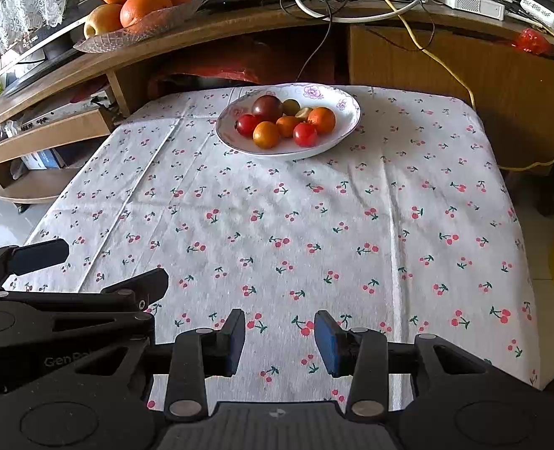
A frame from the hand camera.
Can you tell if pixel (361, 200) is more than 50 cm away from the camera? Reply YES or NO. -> NO
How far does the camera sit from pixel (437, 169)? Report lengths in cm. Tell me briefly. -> The distance from the camera to pixel (437, 169) is 31 cm.
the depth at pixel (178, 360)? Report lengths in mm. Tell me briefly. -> Looking through the camera, pixel (178, 360) is about 73 mm away.
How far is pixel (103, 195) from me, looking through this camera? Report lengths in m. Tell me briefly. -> In camera coordinates, pixel (103, 195) has a depth of 0.36 m.
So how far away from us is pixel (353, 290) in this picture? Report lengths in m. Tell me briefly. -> The depth of pixel (353, 290) is 0.24 m.
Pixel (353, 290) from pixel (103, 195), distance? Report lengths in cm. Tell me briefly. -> Measured in 3D, the distance from pixel (353, 290) to pixel (103, 195) is 33 cm.
